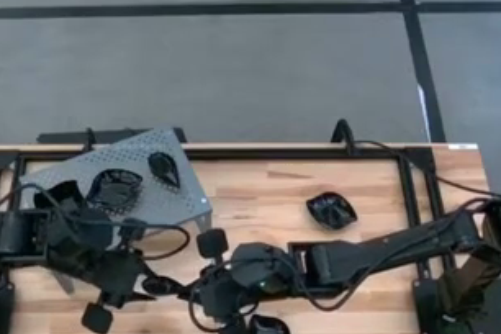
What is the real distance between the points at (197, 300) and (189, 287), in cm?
2.5
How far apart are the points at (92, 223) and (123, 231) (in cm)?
12.1
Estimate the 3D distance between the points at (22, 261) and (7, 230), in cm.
4.7
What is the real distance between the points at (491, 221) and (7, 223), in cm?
65.0
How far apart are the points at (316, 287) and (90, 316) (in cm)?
34.0
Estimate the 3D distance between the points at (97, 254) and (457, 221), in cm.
49.3
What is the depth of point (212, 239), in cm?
79.6
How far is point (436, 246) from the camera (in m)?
0.665
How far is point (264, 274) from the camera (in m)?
0.690
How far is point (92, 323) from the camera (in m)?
0.783
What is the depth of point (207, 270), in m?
0.814
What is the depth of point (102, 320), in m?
0.783
